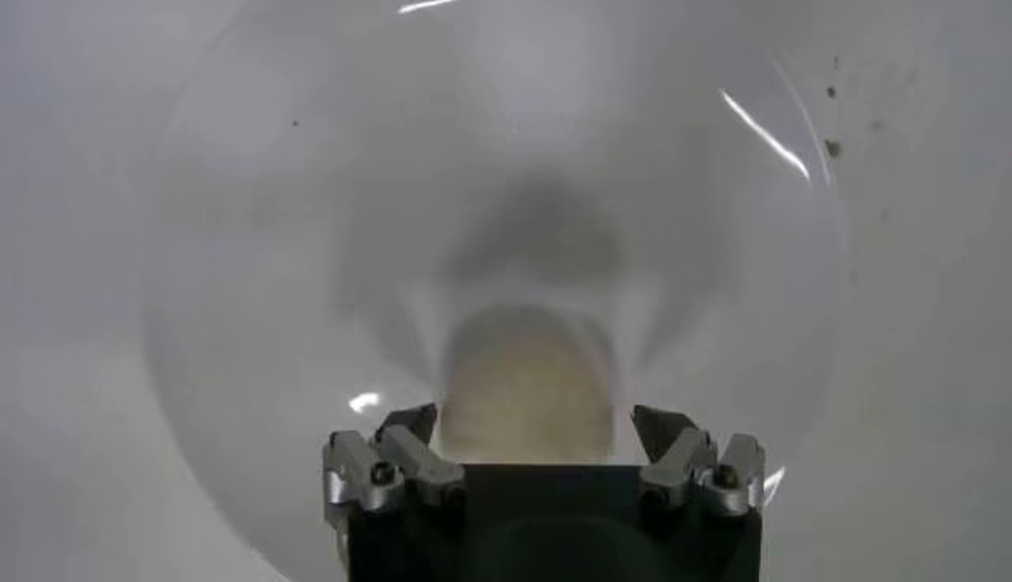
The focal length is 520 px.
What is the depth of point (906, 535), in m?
0.281
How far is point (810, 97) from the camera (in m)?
0.269
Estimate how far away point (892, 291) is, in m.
0.277
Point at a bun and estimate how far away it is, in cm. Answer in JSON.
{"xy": [525, 383], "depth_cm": 24.3}
